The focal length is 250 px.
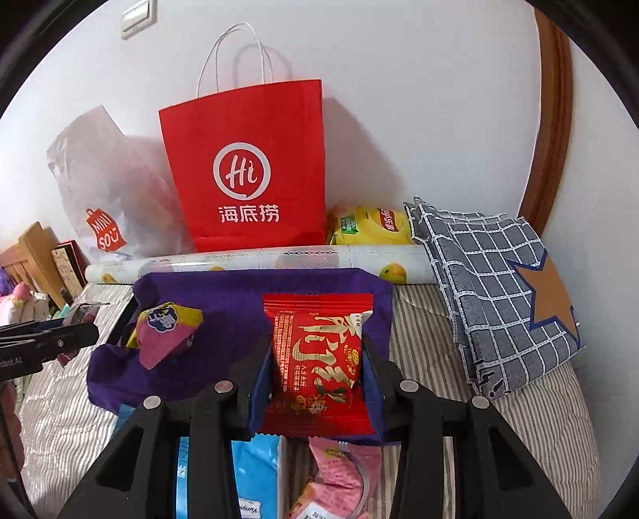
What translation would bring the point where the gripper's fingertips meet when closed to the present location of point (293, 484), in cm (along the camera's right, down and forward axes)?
(-2.0, 14.2, 2.7)

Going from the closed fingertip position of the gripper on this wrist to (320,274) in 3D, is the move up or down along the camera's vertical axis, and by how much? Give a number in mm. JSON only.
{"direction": "up", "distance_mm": 40}

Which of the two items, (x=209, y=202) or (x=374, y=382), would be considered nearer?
(x=374, y=382)

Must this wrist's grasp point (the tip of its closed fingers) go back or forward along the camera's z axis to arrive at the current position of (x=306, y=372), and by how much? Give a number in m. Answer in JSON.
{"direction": "back", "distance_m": 0.030}

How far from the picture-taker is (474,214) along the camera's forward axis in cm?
37.7

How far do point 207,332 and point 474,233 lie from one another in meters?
0.426

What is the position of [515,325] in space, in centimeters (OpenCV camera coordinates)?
(25.7, 6.2, 23.6)

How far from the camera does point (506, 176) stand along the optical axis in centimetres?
36.7

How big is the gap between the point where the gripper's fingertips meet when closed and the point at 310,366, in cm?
2.9

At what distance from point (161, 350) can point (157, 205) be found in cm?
26.8

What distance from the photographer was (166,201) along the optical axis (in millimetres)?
363

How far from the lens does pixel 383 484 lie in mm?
152

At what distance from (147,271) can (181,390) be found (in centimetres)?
21.2

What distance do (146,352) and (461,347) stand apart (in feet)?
1.109

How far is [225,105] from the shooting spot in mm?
236

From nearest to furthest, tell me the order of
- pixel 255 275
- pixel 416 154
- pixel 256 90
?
pixel 256 90 < pixel 255 275 < pixel 416 154

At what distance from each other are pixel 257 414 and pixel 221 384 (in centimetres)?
1.7

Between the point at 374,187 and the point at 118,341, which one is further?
the point at 374,187

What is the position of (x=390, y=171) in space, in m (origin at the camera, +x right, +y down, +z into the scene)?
(0.134, -0.190, 0.398)

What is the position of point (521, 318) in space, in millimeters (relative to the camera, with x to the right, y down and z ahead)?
(276, 55, 243)

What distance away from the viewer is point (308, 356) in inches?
4.04

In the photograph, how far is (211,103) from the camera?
0.767 ft

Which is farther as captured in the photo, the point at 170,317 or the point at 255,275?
the point at 255,275

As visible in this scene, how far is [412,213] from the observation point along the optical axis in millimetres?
402

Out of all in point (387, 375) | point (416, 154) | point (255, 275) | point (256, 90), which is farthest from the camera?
point (416, 154)

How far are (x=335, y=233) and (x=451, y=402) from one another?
0.327 metres

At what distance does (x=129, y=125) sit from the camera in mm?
315
